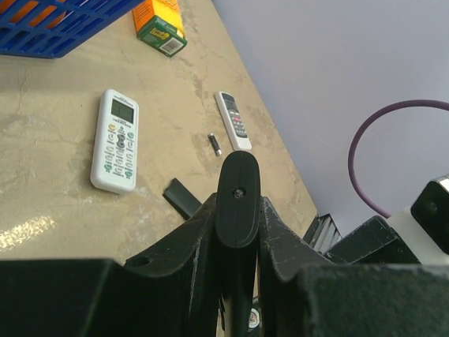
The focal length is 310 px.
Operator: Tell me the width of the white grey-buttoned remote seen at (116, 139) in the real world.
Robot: 0.048 meters
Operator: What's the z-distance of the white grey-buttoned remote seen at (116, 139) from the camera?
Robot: 0.352 meters
